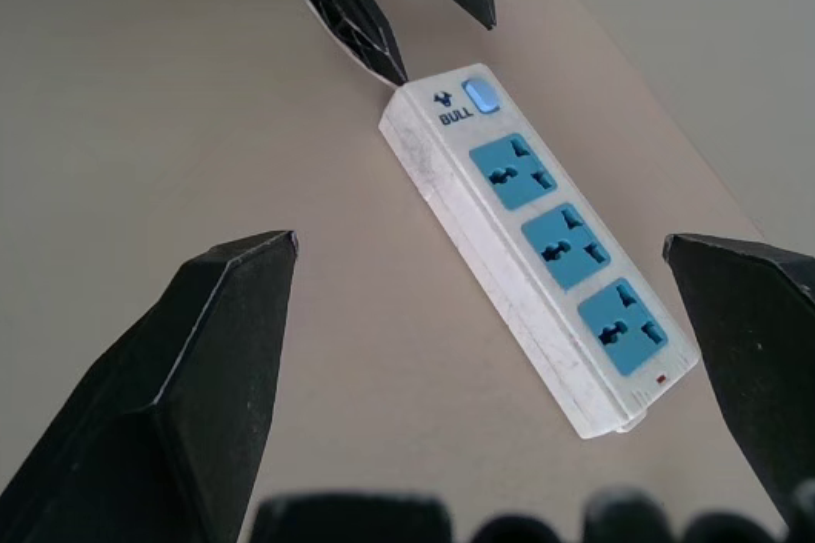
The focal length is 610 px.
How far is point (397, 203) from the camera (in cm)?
30.0
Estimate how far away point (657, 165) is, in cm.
39.0
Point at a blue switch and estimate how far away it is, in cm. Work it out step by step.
Location: (480, 91)
Edge pixels: (472, 78), (494, 112)
Size in the image = √((494 - 472)² + (112 - 78)²) = 40 px
True size ≈ 2.1 cm
Depth = focal length × true size / size in the image = 610 × 2.1 / 40 = 32.0 cm
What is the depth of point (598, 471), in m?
0.275
